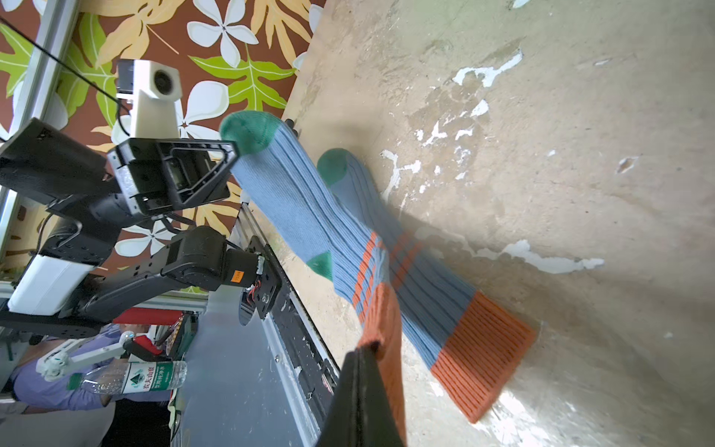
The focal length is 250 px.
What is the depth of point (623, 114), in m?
0.149
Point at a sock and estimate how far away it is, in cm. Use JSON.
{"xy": [470, 340], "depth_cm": 17.4}
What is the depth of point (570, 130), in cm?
16.7
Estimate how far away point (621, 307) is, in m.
0.131
